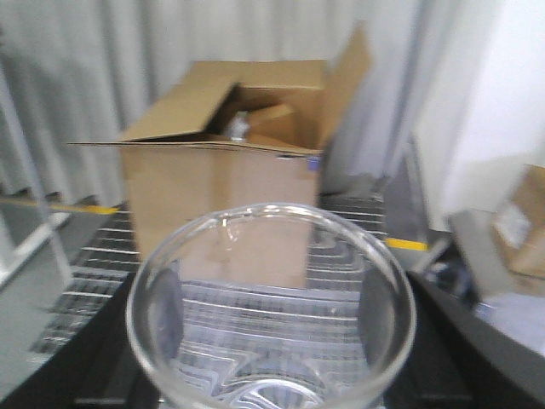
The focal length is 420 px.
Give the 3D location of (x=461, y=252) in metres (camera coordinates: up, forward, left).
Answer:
(-0.168, 1.133, -0.509)

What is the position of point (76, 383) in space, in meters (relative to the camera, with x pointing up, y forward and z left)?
(-0.034, 0.073, 0.034)

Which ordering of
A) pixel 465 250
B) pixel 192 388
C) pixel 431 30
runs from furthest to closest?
pixel 431 30 → pixel 465 250 → pixel 192 388

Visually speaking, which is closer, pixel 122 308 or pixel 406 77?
pixel 122 308

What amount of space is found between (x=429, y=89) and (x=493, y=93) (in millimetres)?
201

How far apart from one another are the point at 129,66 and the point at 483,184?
4.291ft

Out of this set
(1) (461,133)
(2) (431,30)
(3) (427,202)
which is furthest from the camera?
(3) (427,202)

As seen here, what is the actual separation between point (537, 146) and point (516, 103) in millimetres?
161

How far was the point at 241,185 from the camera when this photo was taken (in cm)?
100.3

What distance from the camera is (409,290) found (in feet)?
0.331

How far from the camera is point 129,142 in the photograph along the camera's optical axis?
0.975 metres

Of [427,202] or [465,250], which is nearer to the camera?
[465,250]

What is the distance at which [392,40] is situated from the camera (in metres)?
1.311

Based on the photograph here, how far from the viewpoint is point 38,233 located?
1.702 metres

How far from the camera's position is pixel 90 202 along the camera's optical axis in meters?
1.917

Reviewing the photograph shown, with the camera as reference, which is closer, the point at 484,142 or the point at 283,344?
the point at 283,344

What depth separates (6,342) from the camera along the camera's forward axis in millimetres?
1310

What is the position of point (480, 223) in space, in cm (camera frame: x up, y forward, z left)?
(-9.6, 120.3, -59.3)

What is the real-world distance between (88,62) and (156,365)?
1.663 meters

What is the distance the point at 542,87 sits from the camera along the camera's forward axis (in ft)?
3.945

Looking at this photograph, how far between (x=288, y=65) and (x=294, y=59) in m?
0.048

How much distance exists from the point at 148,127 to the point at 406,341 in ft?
3.250

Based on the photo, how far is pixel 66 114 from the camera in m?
1.731
